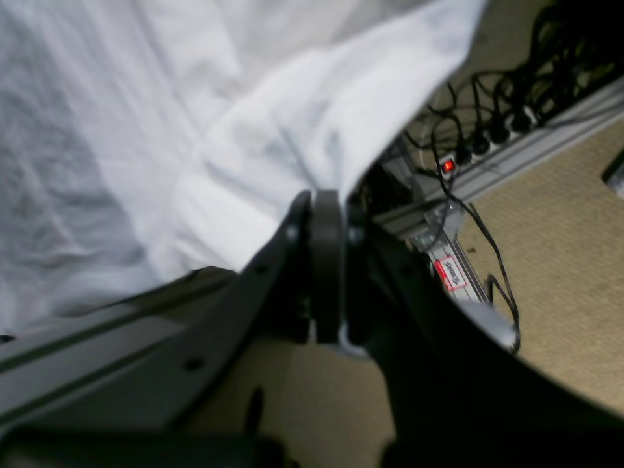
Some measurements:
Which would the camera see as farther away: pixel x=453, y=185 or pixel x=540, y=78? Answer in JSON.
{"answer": "pixel x=453, y=185"}
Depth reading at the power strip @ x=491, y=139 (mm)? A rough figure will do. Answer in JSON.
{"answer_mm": 648}
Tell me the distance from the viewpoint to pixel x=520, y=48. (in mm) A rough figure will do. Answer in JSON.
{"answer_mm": 612}
